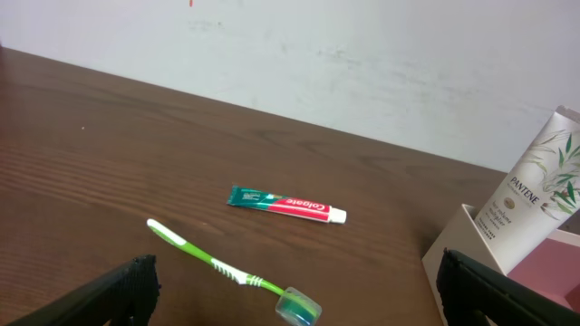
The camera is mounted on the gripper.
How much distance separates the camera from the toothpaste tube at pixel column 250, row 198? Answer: 36.1 cm.
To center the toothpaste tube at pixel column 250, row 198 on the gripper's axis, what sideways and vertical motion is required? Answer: 5.1 cm left / 12.6 cm down.
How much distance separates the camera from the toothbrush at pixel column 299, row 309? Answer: 25.2 cm.
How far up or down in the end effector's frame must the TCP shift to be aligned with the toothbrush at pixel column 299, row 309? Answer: 15.1 cm down.
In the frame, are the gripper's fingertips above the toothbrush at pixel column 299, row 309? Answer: Yes.
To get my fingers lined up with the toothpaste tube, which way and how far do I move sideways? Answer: 5.1 cm left.
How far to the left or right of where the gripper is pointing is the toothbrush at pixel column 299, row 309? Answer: 0.7 cm right.
